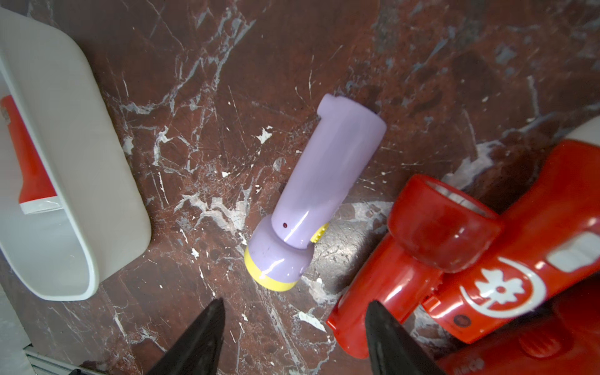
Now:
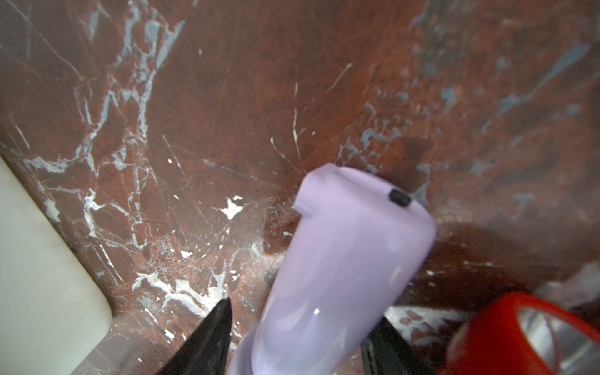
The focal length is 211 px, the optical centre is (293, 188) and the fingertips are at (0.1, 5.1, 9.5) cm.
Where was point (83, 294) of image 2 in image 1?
[136, 210]
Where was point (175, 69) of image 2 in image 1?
[245, 45]
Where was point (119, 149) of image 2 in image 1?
[196, 96]
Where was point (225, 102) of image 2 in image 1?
[271, 65]
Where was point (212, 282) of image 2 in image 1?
[240, 196]
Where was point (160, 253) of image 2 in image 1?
[205, 175]
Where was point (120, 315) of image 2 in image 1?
[156, 239]
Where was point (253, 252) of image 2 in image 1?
[274, 168]
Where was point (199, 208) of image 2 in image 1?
[242, 136]
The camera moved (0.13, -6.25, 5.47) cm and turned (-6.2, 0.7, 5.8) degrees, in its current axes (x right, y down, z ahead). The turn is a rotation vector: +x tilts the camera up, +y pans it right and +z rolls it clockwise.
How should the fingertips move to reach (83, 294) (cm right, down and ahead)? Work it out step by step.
Match in image 1: (136, 210)
Lens distortion: small
Without the rotation = (136, 210) rotated by (6.2, -0.7, -5.8) degrees = (135, 203)
Shift in y = 203 - 294 = -91 px
Pixels from centre = 203 - 188 = 15 px
Depth = (focal length * move down - pixels from centre * move ahead) / shift = (211 * (-6.25) - 15 * 5.47) / (-91) = (-1318.75 - 82.05) / (-91) = -1400.8 / (-91) = 15.4 cm
Right of the camera: about -15.3 cm
Down from the camera: about 7.2 cm
Offset = (right, down, depth) - fingertips = (-15.3, 7.2, 15.4) - (0.1, 5.1, 9.5) = (-15.4, 2.1, 5.9) cm
If I closed now, would that point be between the fingertips? no
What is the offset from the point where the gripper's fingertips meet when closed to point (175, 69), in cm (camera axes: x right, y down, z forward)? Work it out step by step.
Match in image 1: (245, 45)
Lens distortion: small, but non-square pixels can throw off triangulation
Depth: about 8.6 cm
Right of the camera: about -4.8 cm
Down from the camera: about -4.5 cm
Offset = (right, down, depth) - fingertips = (-4.8, -4.5, 8.6) - (0.1, 5.1, 9.5) = (-4.9, -9.6, -0.9) cm
If I closed now, would that point be between the fingertips? no
